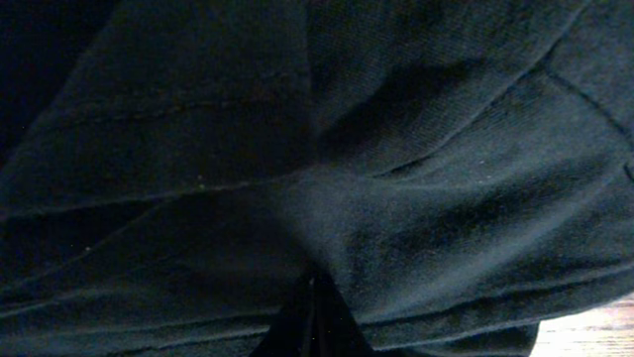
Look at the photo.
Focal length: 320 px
[request] Work out how far left or right the garment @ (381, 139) is from the claw. Tell me briefly.
[reply] Roughly 17 millimetres right.
[request] In the gripper frame, how far must I translate up or down so I'm aligned with the garment? Tell me briefly.
[reply] Around 47 millimetres up, I think.
